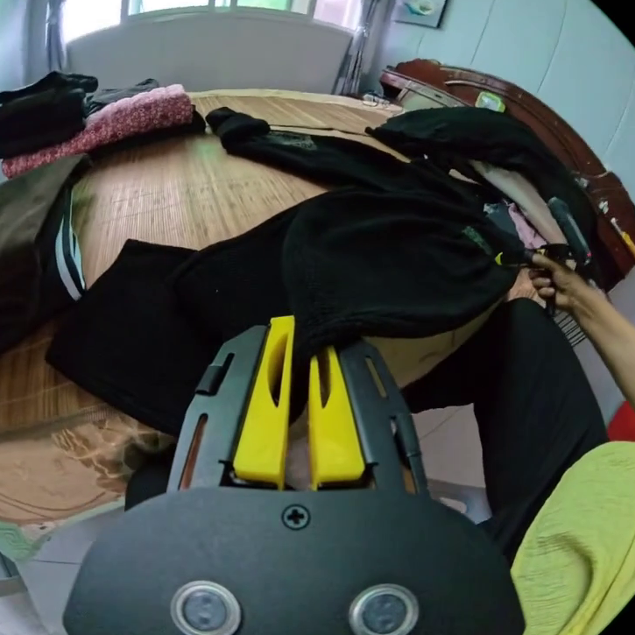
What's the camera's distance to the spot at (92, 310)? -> ~20.9 cm
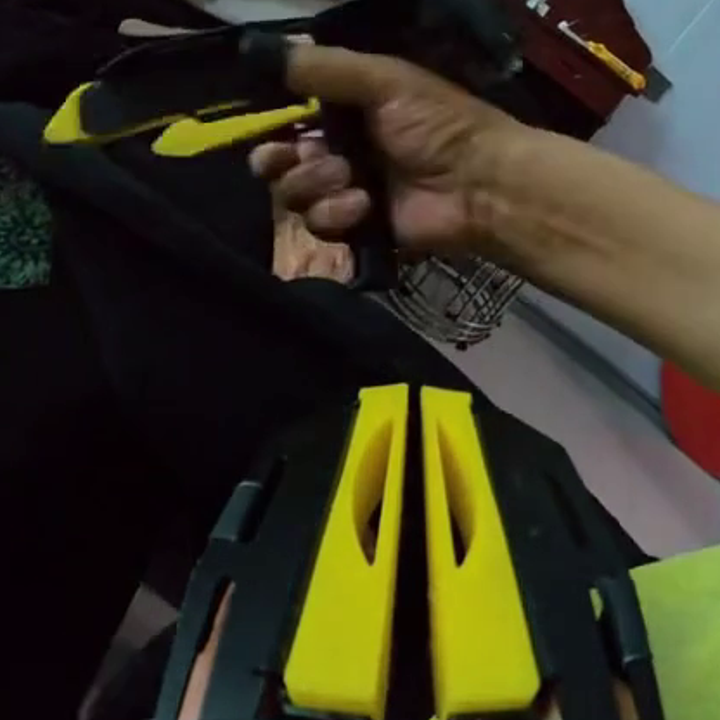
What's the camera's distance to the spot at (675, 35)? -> ~115.8 cm
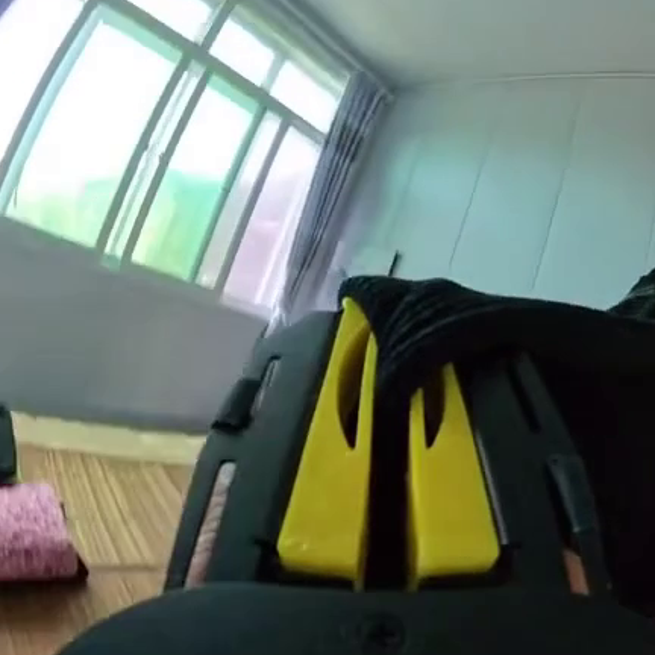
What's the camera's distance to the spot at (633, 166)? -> ~199.5 cm
